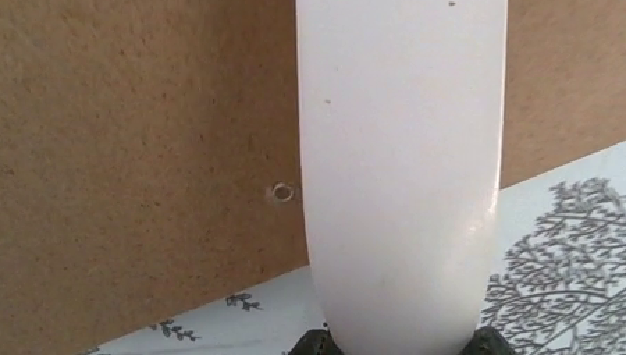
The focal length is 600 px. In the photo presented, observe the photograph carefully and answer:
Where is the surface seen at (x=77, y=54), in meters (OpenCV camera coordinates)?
(-0.034, -0.018, 0.091)

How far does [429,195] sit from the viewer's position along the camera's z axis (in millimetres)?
79

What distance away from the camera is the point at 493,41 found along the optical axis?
2.87 inches

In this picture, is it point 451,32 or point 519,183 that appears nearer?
point 451,32

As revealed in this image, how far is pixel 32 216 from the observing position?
10.0cm

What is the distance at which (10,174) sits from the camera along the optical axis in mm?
97

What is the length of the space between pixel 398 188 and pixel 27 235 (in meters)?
0.061

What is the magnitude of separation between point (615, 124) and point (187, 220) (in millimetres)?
75

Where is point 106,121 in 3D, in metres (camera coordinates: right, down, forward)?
(-0.031, -0.009, 0.095)

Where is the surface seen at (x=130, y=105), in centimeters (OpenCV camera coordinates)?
(-2.7, -1.1, 9.4)

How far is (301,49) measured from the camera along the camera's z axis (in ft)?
0.244

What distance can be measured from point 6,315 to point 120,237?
0.023m

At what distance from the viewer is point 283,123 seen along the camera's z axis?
0.317 feet

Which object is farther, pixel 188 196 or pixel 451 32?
pixel 188 196

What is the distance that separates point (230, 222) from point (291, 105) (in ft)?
0.073

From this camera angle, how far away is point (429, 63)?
0.074 meters

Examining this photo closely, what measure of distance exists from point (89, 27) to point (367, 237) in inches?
1.97

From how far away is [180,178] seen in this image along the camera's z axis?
9.9cm

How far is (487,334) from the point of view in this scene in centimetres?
8.4

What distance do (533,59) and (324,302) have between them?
2.03 inches

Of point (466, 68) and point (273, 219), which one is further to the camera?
point (273, 219)
